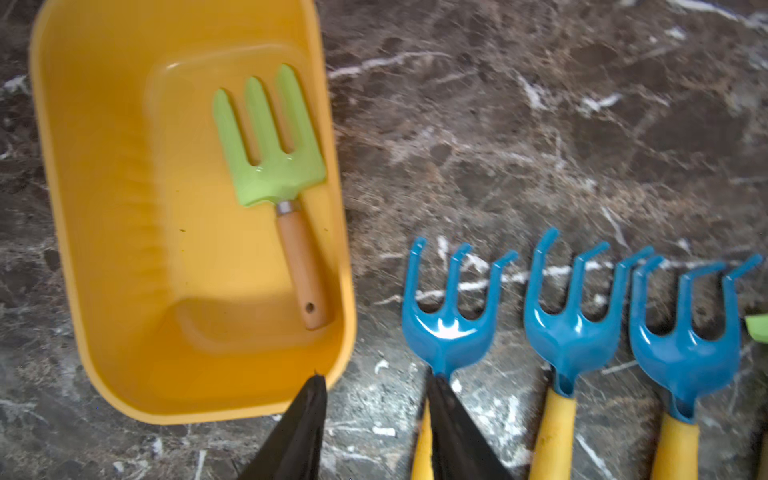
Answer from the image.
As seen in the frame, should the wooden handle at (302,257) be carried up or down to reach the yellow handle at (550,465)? down
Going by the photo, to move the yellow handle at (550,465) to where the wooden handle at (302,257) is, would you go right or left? left
